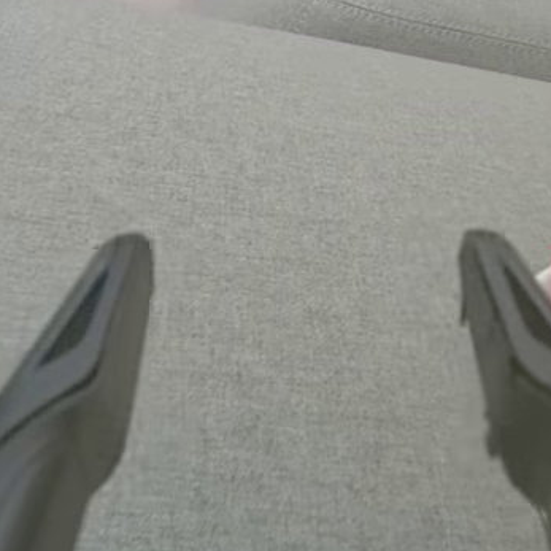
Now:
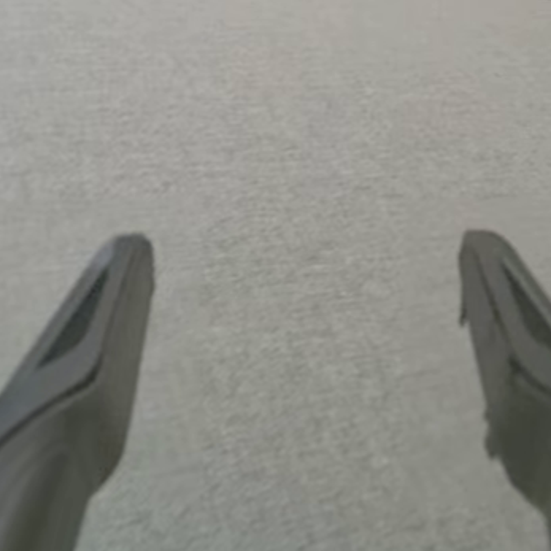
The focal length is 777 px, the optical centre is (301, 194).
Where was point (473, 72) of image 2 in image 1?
out of view
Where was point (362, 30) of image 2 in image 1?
out of view
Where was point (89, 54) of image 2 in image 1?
[413, 119]
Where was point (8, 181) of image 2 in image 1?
[374, 205]
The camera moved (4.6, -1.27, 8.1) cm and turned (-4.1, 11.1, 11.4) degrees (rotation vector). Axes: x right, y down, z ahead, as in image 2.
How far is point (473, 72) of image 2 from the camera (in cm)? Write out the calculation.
Match in image 1: out of view, so can't triangulate
Depth ≈ 31.0 cm
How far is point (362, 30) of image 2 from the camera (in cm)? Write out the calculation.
Match in image 1: out of view, so can't triangulate
Depth ≈ 33.3 cm
